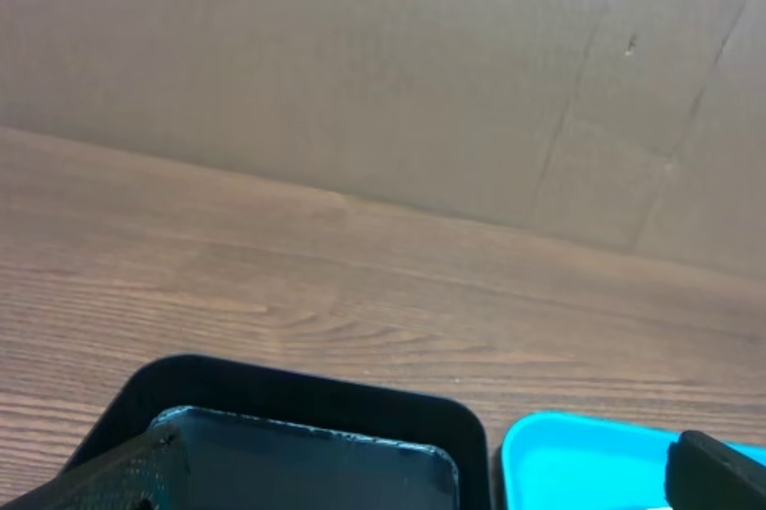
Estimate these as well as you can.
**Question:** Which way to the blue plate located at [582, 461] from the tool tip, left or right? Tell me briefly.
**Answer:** My answer: right.

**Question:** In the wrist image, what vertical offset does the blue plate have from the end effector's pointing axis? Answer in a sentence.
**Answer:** It's 6.9 in down.

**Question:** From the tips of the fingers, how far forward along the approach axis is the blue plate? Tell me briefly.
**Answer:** Roughly 6.5 in.

